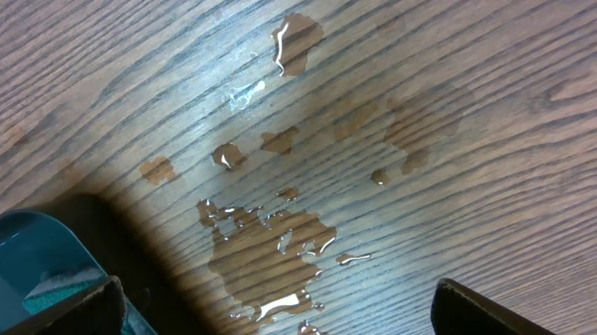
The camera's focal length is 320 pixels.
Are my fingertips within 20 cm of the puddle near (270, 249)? Yes.
